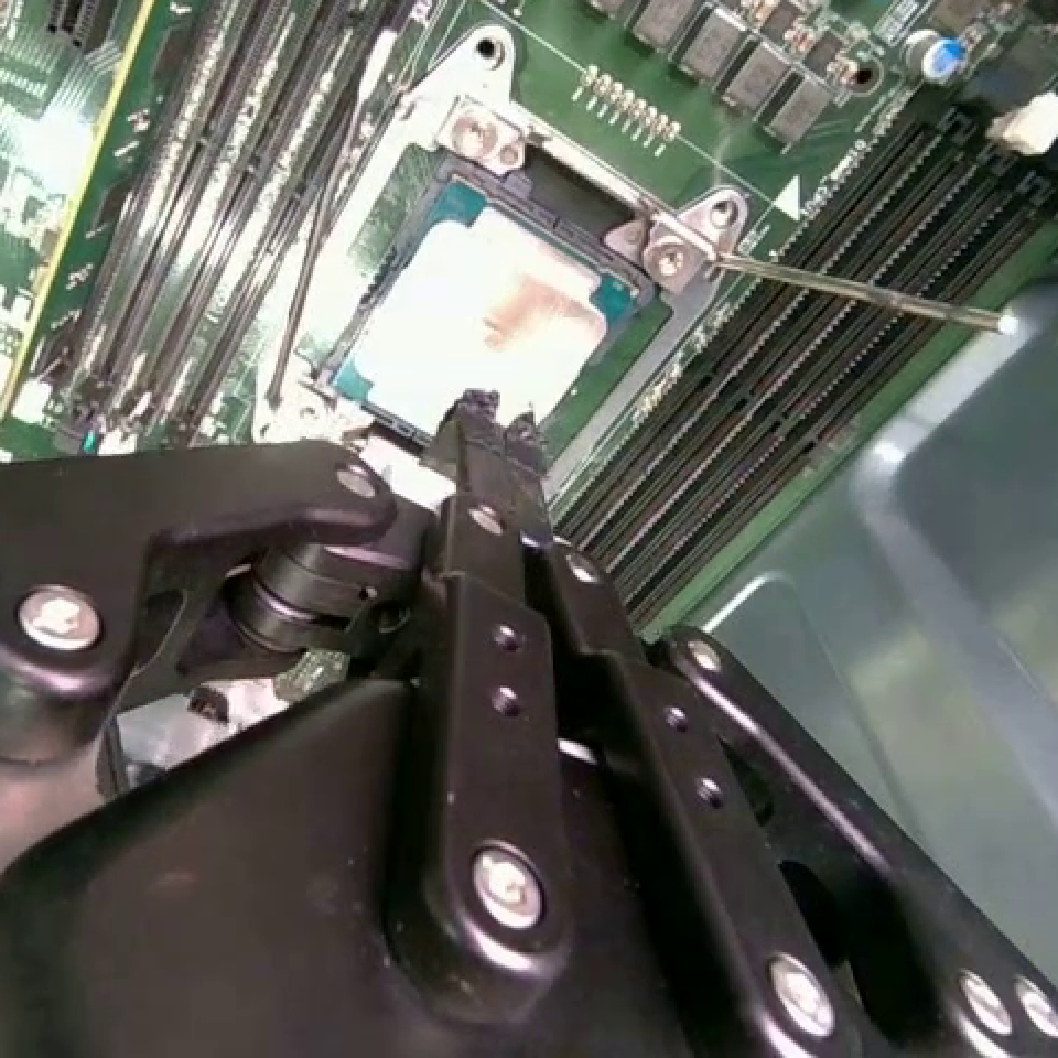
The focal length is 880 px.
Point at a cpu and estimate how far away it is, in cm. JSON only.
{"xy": [468, 331], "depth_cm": 18.3}
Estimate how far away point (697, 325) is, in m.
0.187
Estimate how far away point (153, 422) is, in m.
0.201
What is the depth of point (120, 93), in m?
0.138
